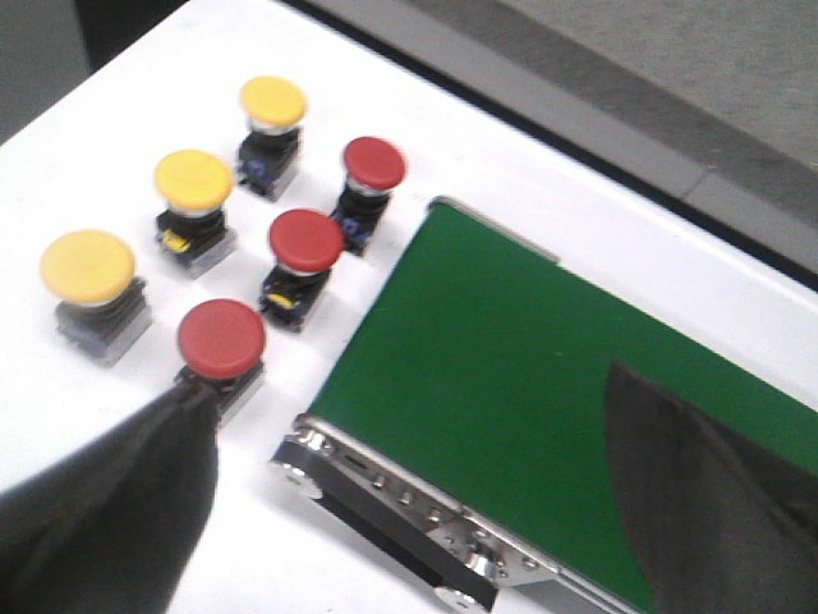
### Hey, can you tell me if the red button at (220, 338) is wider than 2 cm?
Yes

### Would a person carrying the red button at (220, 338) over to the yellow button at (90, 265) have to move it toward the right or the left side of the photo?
Left

